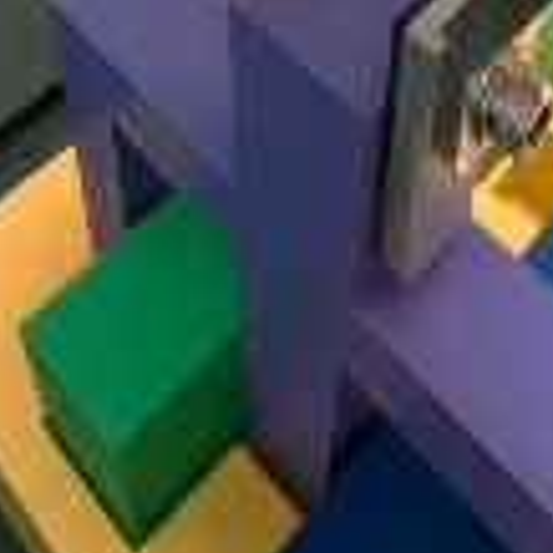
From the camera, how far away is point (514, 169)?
281mm

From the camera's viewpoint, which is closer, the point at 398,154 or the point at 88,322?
the point at 398,154

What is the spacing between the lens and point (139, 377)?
0.175 m

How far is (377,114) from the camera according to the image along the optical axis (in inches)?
4.71

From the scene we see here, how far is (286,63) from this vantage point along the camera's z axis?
0.128 meters

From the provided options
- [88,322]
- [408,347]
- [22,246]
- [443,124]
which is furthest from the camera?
[22,246]

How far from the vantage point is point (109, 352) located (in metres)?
0.178

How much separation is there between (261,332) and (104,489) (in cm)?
4.7

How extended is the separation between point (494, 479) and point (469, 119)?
48 millimetres

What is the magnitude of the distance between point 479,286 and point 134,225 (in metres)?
0.102

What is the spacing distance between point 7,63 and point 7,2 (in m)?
0.019

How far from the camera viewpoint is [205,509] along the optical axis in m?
0.195

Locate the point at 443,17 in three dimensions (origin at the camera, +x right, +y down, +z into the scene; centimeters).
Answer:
(2.3, -2.7, 11.1)

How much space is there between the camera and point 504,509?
0.135m

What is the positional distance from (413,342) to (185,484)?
0.080 metres

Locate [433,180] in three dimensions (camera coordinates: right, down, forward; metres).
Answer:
(0.025, -0.011, 0.126)

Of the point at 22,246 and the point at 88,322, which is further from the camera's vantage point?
the point at 22,246

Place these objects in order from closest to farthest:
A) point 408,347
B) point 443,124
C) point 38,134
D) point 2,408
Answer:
1. point 443,124
2. point 408,347
3. point 2,408
4. point 38,134

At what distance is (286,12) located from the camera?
131 millimetres

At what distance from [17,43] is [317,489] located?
217 millimetres

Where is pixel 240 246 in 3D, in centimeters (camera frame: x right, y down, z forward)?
(-0.7, -0.5, 16.5)

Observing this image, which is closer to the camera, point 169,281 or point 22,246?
point 169,281

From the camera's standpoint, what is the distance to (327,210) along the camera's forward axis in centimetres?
13.6
